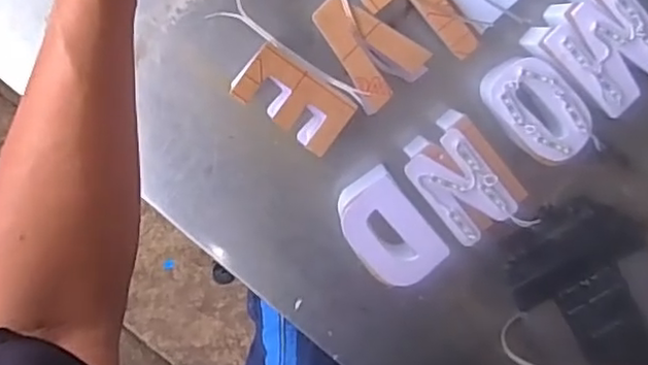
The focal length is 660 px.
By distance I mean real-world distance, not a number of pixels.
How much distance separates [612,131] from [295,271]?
29.3cm

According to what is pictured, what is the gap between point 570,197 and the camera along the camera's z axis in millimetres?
553

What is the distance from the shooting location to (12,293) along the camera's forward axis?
33.0 cm

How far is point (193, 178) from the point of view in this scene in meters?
0.537

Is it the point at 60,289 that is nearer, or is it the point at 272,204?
the point at 60,289

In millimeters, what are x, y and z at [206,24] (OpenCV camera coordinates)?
(-92, -125, 514)

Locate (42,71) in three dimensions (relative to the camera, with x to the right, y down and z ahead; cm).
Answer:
(-15.4, -6.1, 36.3)

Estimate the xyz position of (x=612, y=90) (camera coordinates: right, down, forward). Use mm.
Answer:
(215, -69, 484)

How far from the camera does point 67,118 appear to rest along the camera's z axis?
351 mm

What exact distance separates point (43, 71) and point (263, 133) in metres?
0.206

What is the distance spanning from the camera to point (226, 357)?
139.4cm

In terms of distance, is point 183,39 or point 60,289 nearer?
point 60,289

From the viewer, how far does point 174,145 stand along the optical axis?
53.0cm

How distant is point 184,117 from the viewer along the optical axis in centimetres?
52.7

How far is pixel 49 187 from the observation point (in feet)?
1.129

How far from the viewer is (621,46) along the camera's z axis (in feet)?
1.571

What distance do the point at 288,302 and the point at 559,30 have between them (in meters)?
0.307

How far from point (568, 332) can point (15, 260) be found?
0.405 meters

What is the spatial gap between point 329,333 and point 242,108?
204 millimetres

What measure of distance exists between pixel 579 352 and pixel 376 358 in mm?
165
